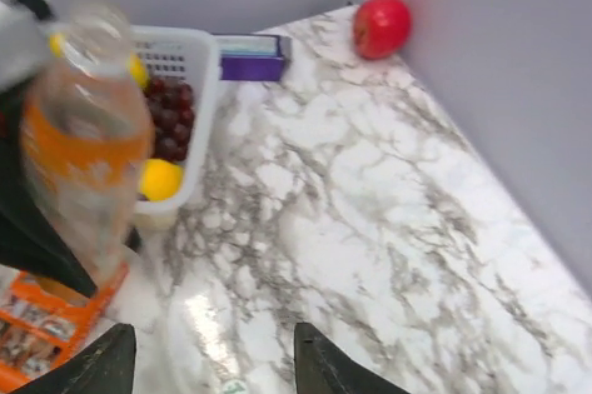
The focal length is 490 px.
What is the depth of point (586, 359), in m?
0.500
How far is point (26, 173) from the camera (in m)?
0.272
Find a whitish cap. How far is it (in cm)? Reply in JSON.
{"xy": [233, 393], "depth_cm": 48.8}
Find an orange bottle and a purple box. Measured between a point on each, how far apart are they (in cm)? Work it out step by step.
Orange bottle: pixel (86, 155), depth ≈ 24.1 cm
Purple box: pixel (249, 58), depth ≈ 66.4 cm
Difference across the image ≈ 25.0 cm
Depth difference = 66.4 - 24.1 = 42.3 cm
Distance = √(difference across the image² + depth difference²) = √(25.0² + 42.3²) = 49.1 cm
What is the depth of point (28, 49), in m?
0.225
